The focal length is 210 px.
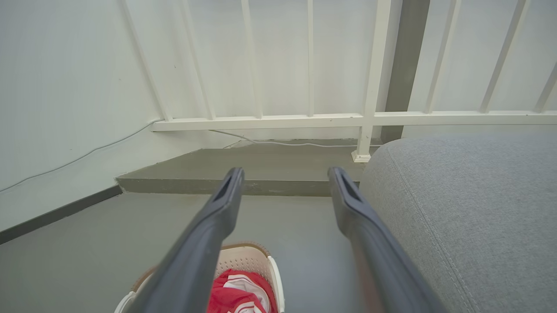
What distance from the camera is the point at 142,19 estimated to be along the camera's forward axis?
29.06 inches

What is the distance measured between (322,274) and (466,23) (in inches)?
34.66

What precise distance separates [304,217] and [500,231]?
1.745 ft

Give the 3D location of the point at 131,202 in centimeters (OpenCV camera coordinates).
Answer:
(-60.5, 19.3, 86.3)

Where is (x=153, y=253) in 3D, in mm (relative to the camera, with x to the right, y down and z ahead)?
(-383, 302, 646)

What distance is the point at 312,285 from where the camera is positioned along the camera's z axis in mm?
524

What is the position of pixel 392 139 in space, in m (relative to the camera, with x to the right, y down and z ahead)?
(0.537, -0.078, 0.989)

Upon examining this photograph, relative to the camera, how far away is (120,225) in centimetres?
75.9

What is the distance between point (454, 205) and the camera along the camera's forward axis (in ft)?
0.899

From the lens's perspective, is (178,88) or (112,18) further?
(178,88)

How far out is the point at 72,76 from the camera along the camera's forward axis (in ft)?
2.253

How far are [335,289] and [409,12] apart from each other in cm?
94.7

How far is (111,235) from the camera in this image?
721mm

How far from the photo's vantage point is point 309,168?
0.840 meters

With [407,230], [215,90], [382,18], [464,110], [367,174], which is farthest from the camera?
[215,90]

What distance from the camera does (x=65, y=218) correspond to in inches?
32.15

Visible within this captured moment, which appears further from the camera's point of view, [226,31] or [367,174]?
[226,31]

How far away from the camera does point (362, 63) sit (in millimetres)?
895

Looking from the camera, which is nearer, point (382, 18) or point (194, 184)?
point (382, 18)

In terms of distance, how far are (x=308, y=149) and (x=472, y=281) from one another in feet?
2.600

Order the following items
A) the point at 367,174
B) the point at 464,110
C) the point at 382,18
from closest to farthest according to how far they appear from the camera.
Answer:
the point at 367,174 → the point at 382,18 → the point at 464,110

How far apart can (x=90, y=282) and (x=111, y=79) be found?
2.190 feet

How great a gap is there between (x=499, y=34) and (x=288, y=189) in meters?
0.861
